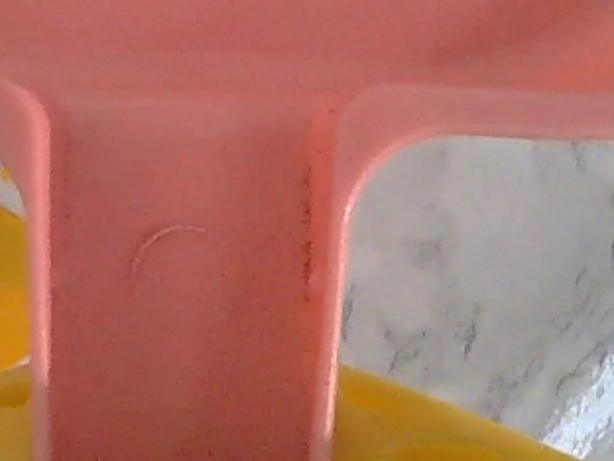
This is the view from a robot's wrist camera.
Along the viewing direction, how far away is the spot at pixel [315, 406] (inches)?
2.8 in

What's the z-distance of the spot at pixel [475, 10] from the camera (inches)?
4.2 in

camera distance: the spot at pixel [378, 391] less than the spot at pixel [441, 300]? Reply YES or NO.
YES

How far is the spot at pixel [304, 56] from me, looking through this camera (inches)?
4.1 in

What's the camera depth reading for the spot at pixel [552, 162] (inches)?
10.4 in

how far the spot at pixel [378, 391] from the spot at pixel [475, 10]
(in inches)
2.0 in

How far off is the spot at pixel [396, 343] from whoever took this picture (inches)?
10.3 in

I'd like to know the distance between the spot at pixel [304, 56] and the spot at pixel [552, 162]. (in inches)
7.0 in

